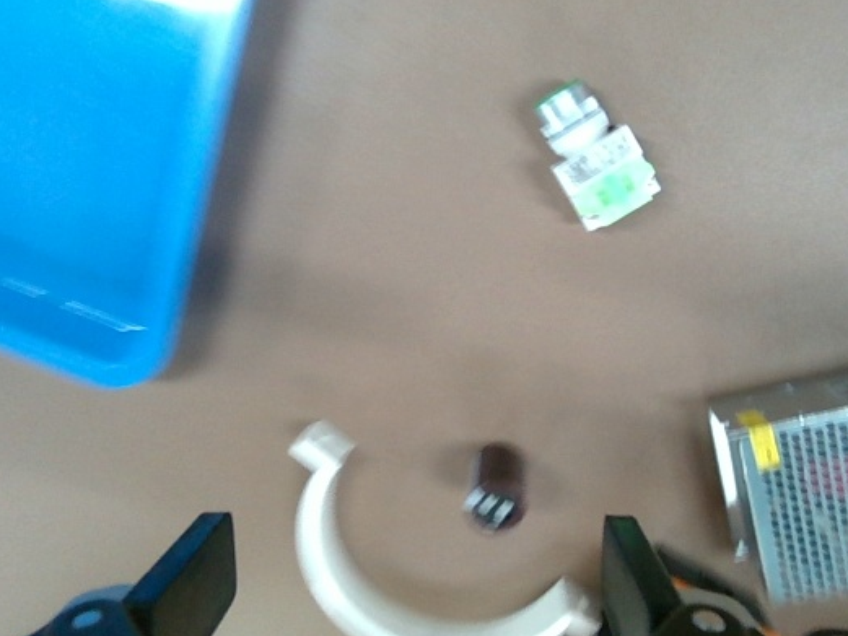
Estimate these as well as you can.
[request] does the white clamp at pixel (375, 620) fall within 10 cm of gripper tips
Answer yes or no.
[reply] No.
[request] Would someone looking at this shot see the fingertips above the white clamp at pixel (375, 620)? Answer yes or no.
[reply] Yes.
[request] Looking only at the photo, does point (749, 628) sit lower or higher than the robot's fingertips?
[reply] Lower.
